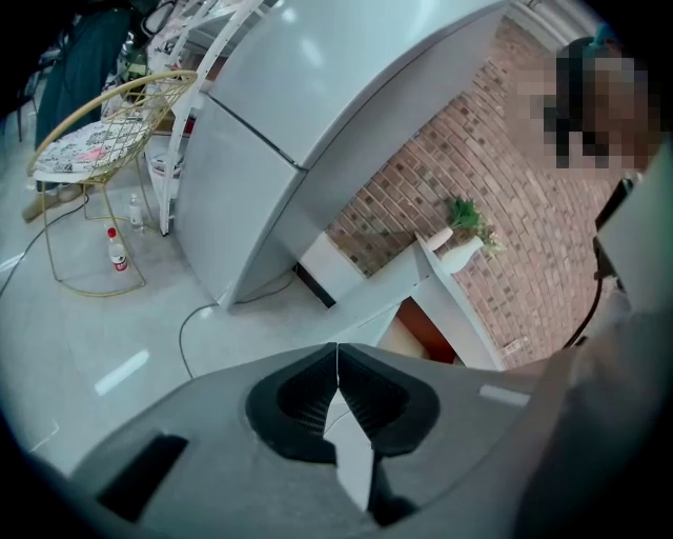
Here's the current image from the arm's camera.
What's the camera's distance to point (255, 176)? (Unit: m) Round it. about 0.29 m
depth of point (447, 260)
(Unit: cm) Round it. about 64 cm
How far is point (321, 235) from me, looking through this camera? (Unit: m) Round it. about 0.93 m
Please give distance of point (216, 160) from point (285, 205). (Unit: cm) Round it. about 25 cm
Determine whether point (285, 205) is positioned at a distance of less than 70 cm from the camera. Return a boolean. true
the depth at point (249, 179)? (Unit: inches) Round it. about 12 in
